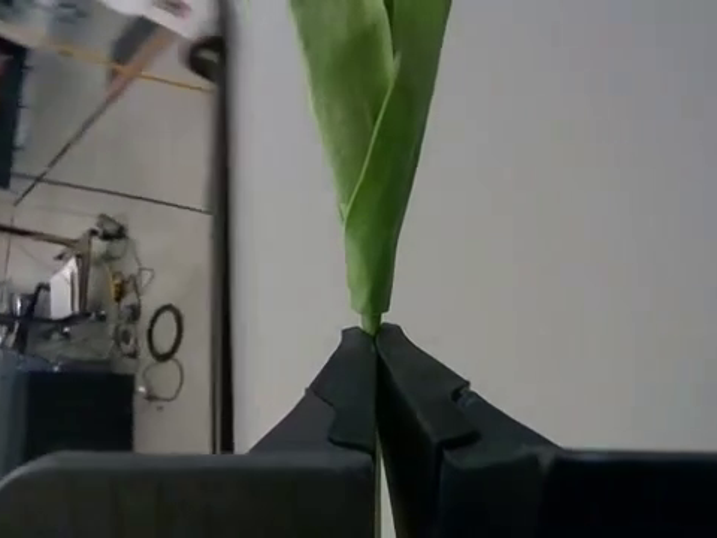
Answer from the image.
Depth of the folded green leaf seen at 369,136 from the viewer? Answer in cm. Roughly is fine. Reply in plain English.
In this image, the depth of the folded green leaf seen at 369,136 is roughly 10 cm.
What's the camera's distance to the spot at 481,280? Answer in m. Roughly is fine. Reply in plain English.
Relative to the camera, the spot at 481,280 sits at a depth of 0.34 m.
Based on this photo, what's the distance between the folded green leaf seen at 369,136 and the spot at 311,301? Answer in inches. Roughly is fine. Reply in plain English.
Straight-line distance, the folded green leaf seen at 369,136 to the spot at 311,301: 14 in.
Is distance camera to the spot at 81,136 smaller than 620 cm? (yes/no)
yes
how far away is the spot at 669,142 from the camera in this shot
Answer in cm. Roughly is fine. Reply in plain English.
The depth of the spot at 669,142 is 29 cm.
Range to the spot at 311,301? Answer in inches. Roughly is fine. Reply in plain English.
From the viewpoint of this photo, the spot at 311,301 is 18 in away.
